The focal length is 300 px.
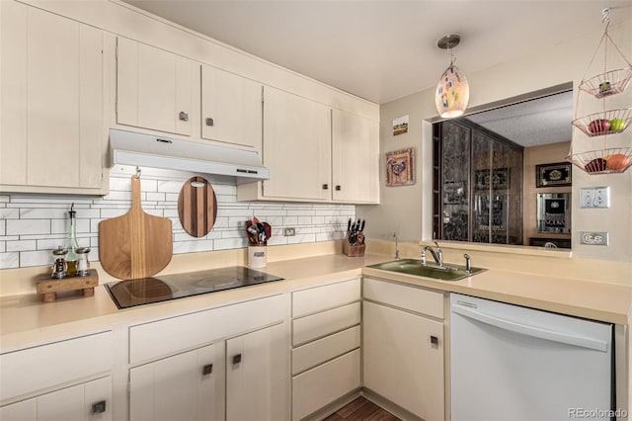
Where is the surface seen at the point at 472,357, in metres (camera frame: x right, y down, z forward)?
(0.81, 0.75, 1.53)

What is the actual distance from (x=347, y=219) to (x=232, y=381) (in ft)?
5.85

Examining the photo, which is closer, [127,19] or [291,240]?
[127,19]

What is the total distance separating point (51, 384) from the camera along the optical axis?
103 cm

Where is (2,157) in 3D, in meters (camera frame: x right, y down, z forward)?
(-1.25, -0.21, 1.18)

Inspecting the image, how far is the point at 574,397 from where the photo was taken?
123cm

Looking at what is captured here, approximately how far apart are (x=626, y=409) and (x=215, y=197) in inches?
87.6

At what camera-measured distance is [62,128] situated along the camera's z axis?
1.31 m

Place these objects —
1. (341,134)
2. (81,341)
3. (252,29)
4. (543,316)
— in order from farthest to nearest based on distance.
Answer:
(341,134) > (252,29) > (543,316) > (81,341)

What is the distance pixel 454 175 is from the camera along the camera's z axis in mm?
2676

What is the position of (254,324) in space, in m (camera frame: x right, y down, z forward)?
(-0.32, 0.59, 1.53)

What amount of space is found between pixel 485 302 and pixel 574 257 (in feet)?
2.21

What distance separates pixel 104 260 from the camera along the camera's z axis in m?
1.59

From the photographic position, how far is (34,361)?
39.3 inches

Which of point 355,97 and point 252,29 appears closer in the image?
point 252,29

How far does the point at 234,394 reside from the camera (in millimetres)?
1459

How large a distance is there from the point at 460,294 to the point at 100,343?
1645 millimetres

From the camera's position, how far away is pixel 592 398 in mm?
1180

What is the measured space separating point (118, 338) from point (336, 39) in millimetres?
1823

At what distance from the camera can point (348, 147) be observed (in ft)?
8.13

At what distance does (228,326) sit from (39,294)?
825 mm

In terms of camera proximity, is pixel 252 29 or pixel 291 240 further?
pixel 291 240

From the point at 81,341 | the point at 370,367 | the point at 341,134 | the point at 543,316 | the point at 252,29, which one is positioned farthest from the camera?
the point at 341,134
